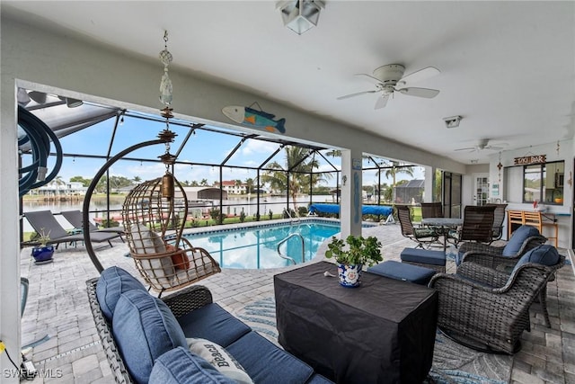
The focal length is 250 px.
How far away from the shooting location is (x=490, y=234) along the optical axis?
5.07m

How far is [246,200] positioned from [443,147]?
302 inches

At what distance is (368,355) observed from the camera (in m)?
1.59

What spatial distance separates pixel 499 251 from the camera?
3732mm

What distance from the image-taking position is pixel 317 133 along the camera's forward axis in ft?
15.3

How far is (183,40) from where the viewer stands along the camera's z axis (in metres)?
2.28

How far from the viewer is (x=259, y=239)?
8.36 m

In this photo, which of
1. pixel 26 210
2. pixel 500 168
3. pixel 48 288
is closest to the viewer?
pixel 48 288

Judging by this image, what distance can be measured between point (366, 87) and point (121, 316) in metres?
3.43

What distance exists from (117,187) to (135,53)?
22.1 feet

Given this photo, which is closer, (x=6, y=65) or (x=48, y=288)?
(x=6, y=65)

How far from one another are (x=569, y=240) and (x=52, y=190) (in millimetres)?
13245

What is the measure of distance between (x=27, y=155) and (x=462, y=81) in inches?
217

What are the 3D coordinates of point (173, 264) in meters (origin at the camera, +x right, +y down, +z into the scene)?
(-1.06, 0.68, 2.37)

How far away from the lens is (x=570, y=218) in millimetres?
5844

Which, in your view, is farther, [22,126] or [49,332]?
[49,332]

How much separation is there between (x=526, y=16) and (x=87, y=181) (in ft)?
31.8

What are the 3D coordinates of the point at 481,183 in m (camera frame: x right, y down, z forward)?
(8.88, -0.41, 11.66)

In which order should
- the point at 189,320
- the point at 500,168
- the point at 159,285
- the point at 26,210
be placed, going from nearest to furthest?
the point at 189,320 → the point at 159,285 → the point at 26,210 → the point at 500,168

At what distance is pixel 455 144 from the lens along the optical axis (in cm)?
718

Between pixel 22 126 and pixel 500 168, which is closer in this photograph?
pixel 22 126

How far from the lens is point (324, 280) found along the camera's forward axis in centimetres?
220

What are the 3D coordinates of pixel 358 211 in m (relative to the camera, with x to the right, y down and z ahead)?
(1.60, 0.44, 5.70)
